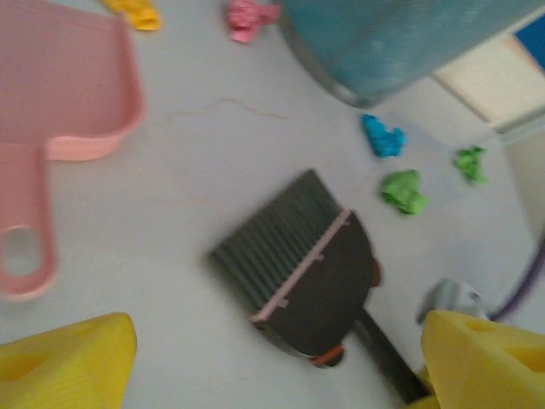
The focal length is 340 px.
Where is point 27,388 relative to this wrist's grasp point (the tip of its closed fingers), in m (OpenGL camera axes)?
(-0.049, -0.001, 0.029)

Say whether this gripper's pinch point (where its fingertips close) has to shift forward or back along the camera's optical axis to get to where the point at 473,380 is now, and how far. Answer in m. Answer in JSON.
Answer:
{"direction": "back", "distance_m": 0.022}

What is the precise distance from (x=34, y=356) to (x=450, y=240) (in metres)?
0.483

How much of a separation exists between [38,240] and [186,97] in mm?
162

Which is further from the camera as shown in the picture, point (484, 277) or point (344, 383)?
point (484, 277)

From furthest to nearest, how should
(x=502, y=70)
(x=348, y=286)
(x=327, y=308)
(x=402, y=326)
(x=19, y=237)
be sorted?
1. (x=502, y=70)
2. (x=402, y=326)
3. (x=348, y=286)
4. (x=327, y=308)
5. (x=19, y=237)

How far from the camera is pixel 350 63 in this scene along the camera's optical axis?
357 mm

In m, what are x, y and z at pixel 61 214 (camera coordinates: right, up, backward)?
(-0.119, -0.006, -0.188)

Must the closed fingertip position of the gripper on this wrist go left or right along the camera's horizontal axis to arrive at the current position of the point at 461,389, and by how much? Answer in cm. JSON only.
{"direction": "right", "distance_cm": 4.2}

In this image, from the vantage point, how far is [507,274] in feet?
1.749

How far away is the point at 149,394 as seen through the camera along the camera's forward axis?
183mm

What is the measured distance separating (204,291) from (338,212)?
14.8 centimetres

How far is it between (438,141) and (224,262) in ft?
1.536

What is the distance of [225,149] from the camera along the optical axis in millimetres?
275

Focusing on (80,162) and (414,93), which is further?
(414,93)

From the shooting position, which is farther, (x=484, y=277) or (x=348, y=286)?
(x=484, y=277)

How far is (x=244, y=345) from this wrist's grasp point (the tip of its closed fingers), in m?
0.147

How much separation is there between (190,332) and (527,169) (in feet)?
2.858

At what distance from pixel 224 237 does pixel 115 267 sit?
7.7cm

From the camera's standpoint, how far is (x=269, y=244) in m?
0.251

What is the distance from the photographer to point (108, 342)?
8.2 cm

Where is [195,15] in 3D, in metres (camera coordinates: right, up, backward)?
(-0.072, 0.175, -0.309)

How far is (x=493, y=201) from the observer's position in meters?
0.609

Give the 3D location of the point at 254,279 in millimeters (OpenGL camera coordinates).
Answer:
(-13, -51, -230)

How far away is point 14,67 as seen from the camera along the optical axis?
199 millimetres

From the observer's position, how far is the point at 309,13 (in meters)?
0.348

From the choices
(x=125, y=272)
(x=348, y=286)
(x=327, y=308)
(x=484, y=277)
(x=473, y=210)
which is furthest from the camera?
(x=473, y=210)
